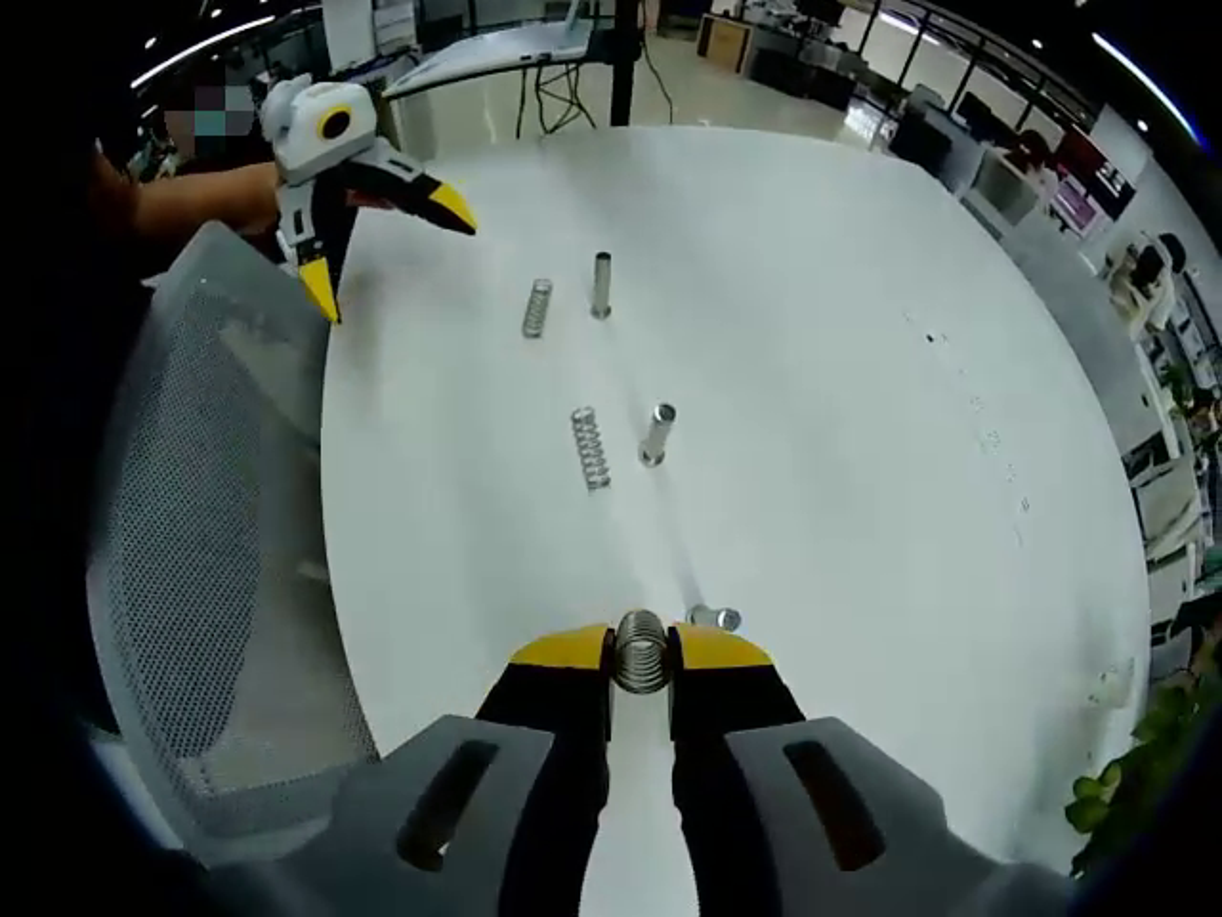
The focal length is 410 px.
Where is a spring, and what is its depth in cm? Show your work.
Pixel: (596, 472)
Edge pixels: (581, 410), (599, 488)
Size in the image = sqrt((599 - 581)**2 + (488 - 410)**2) = 80 px
Physical size ~ 5.2 cm
Depth = focal length * physical size / size in the image = 410 * 5.2 / 80 = 26.6 cm
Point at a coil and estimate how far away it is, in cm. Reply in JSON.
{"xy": [541, 295], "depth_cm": 29.8}
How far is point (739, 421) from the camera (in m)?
0.28
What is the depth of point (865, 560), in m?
0.24
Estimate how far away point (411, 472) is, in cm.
24.1
